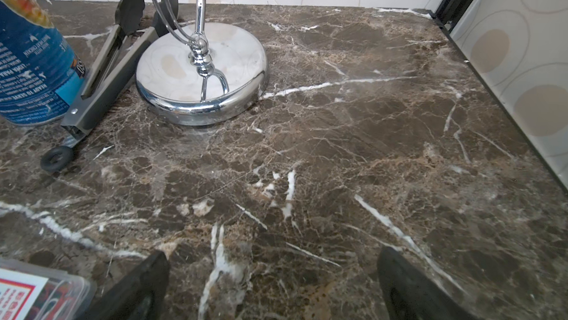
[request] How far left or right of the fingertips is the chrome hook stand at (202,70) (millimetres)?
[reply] With respect to the gripper tips, the lateral displacement of the chrome hook stand at (202,70) is 76 millimetres left.
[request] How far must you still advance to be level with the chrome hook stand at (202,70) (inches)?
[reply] The fingertips would draw even with the chrome hook stand at (202,70) after a forward move of 6.7 inches.
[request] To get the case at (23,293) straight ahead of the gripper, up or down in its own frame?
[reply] In gripper coordinates, pointing straight at the case at (23,293) requires the gripper to move down.
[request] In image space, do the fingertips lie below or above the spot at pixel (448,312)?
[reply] In the 2D image, the fingertips are above the spot at pixel (448,312).
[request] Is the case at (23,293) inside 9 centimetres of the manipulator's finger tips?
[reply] No.
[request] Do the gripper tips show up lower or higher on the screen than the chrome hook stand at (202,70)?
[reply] The gripper tips are lower in the photo.
